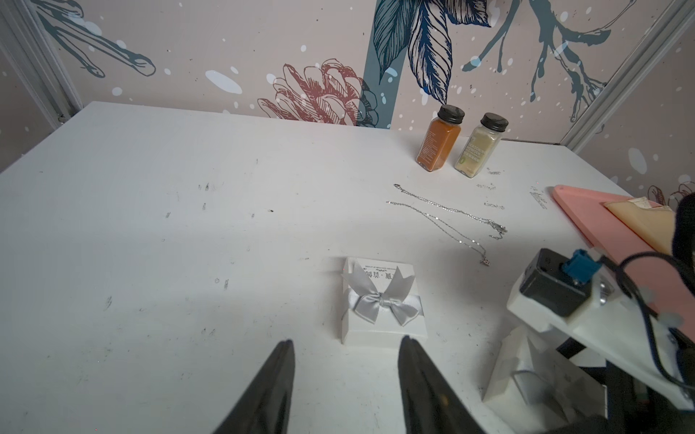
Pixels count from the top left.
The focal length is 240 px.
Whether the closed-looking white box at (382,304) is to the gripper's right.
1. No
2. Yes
2
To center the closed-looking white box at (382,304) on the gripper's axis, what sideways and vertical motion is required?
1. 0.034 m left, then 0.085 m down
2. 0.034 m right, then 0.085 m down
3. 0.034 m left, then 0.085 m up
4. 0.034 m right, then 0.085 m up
2
